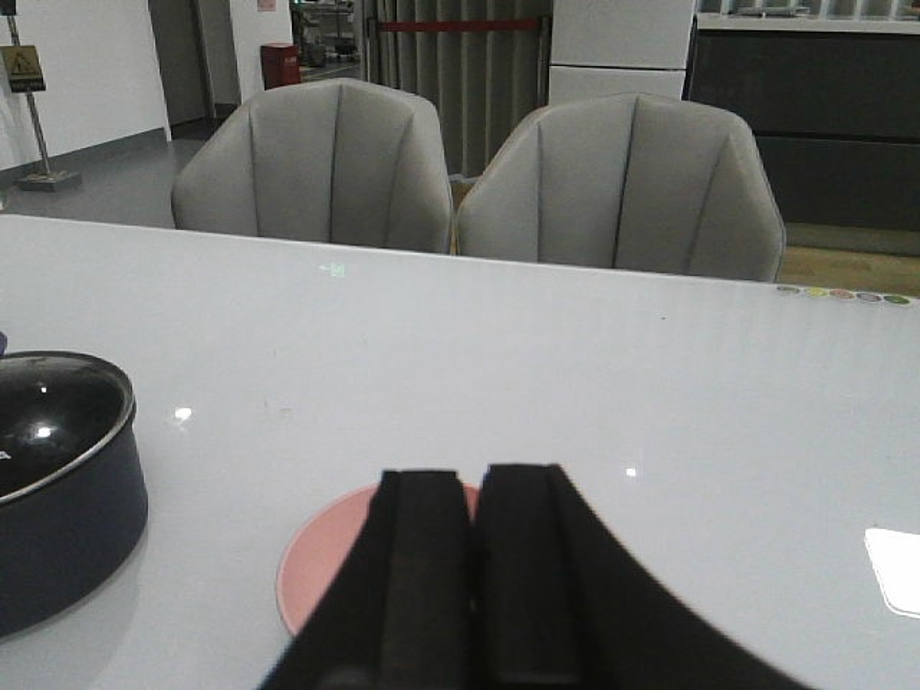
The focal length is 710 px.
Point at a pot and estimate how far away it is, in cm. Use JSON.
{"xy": [72, 480], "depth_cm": 37.2}
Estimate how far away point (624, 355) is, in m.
0.68
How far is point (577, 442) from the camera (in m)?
0.55
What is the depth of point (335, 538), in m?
0.41
